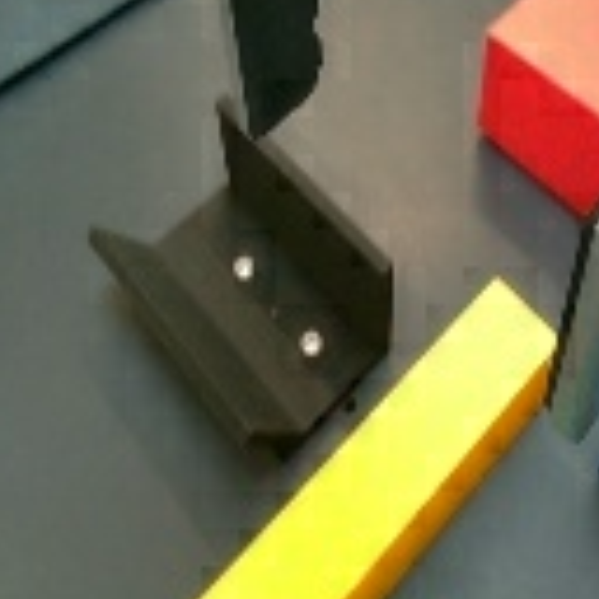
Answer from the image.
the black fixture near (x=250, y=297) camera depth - 371 millimeters
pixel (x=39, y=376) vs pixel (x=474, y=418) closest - pixel (x=474, y=418)
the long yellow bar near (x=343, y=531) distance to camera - 274 millimeters
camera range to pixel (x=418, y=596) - 295 millimeters
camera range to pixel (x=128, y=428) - 349 millimeters
